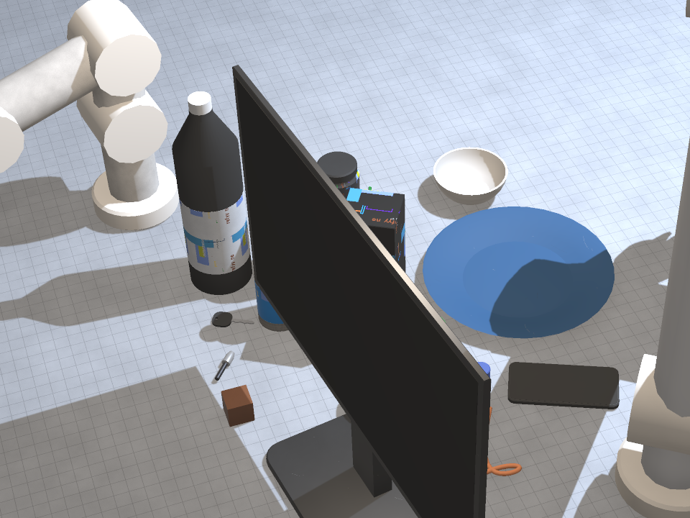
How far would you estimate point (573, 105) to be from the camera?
241.0 centimetres

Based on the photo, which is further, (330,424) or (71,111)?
(71,111)

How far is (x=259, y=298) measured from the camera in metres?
2.04

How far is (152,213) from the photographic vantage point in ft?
7.26

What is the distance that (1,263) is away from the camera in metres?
2.19

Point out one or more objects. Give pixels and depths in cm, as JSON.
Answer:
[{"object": "plug", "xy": [225, 363], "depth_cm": 201.7}, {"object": "bowl", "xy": [470, 175], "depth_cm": 228.2}]

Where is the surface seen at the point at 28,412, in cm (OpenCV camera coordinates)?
(-41.3, 20.0, 197.8)

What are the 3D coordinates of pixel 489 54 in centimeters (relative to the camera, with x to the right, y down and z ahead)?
(24.1, -34.0, 251.8)

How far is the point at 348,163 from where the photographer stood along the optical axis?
214.2cm

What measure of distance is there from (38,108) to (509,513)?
2.691 ft

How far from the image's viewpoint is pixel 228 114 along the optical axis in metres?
2.42

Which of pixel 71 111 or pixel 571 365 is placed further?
pixel 71 111

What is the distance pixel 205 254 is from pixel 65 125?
0.48m

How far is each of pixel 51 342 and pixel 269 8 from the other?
836 mm

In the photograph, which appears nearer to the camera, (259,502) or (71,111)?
(259,502)

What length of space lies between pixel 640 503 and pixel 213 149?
69.7cm

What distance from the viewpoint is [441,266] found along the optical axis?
2.13 meters

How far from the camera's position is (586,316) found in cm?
204.1
